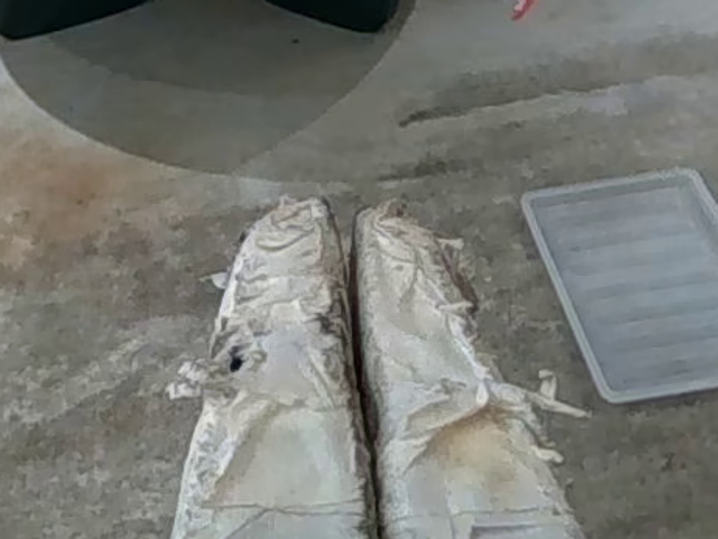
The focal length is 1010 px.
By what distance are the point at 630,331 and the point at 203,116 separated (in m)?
0.574

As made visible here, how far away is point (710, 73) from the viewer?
1.222 metres

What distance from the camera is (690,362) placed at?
36.40 inches

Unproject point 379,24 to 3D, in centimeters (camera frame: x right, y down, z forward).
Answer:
(2.1, -31.2, 131.5)

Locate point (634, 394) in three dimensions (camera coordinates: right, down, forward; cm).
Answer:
(23.4, 11.0, 90.0)

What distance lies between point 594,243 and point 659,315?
10.5 cm

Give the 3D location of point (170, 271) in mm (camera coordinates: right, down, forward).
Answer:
(-200, 4, 1044)

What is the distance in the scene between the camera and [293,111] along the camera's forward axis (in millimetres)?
1229

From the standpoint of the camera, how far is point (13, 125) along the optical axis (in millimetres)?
1251

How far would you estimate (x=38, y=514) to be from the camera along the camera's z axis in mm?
848

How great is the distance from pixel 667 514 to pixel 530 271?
0.929 feet

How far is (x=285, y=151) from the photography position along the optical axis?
1.171 m

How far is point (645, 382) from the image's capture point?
35.86 inches

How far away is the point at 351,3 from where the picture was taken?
1.306 m

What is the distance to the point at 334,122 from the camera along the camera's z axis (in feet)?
3.960

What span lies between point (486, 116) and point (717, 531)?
1.818ft

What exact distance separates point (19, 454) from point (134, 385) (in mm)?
123
